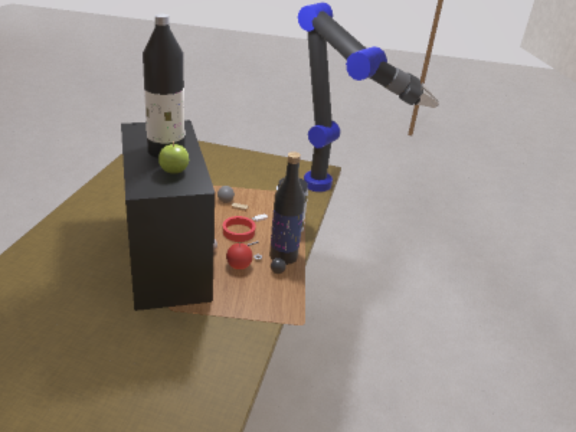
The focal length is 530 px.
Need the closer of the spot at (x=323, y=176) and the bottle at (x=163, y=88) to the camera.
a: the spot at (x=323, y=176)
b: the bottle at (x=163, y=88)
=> b
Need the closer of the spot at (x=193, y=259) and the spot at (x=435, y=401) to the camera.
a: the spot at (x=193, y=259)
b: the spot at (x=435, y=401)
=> a
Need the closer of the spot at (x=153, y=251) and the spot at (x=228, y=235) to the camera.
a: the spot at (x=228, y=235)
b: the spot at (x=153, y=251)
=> b
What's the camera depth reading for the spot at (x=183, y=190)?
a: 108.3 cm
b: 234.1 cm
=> a
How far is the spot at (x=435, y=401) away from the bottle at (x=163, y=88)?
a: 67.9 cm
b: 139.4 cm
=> b
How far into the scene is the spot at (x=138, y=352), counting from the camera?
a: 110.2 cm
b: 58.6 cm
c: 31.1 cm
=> a
